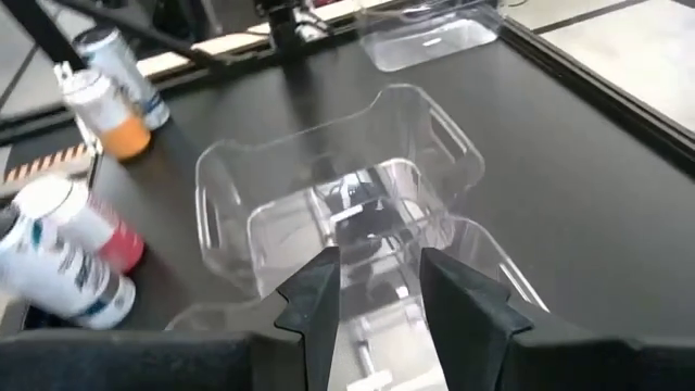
From the image, the width of the orange soda can located at (98, 102) is estimated at 0.066 m.
Out of the pink can located at (57, 201) and the orange soda can located at (98, 102), closest to the camera is the pink can.
